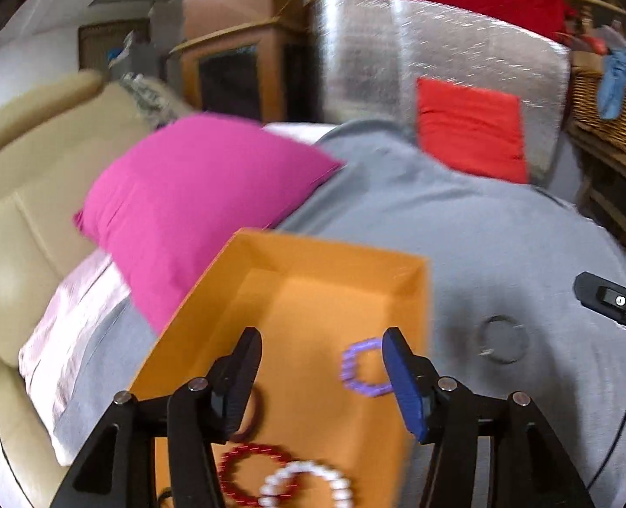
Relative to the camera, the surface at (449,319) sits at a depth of 10 inches.
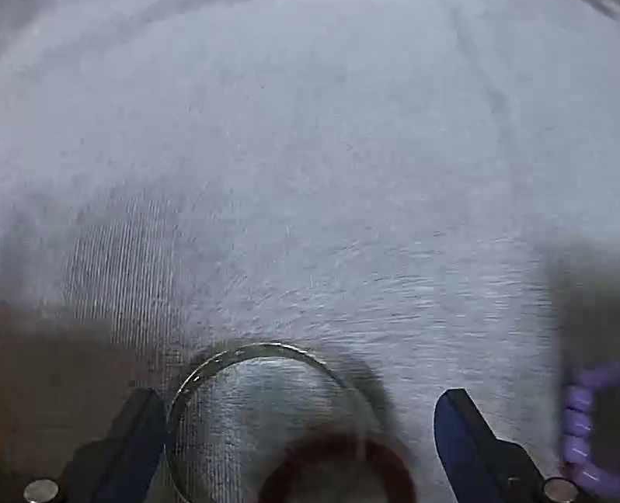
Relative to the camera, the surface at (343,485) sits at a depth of 5 inches.
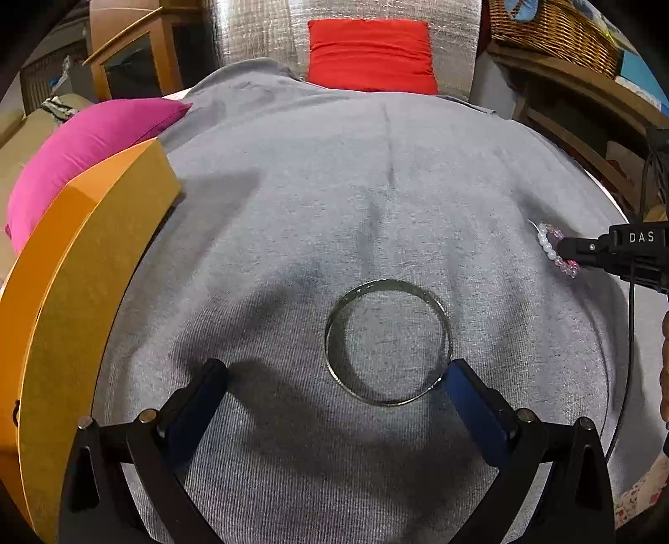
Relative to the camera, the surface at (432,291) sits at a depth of 5 inches.
